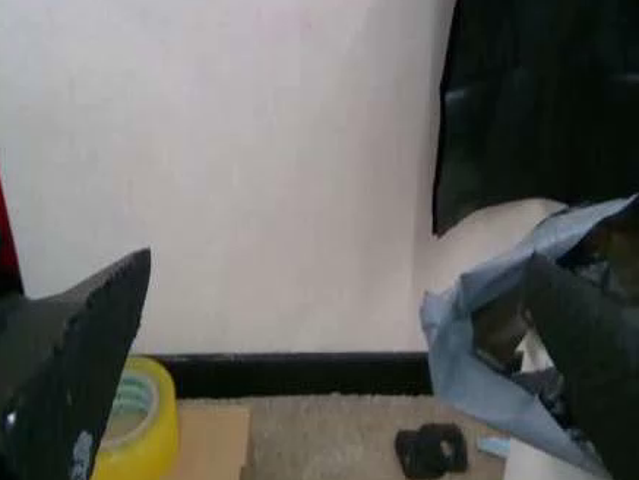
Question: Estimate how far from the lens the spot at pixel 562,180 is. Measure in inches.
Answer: 21.7in

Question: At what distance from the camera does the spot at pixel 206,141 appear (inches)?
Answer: 20.5in

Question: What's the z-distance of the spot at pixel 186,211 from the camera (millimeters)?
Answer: 545mm

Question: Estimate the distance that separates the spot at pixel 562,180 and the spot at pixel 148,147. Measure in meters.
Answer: 0.467m

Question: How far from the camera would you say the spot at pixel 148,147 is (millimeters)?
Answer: 518mm

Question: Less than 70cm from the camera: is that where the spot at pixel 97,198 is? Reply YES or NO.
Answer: YES

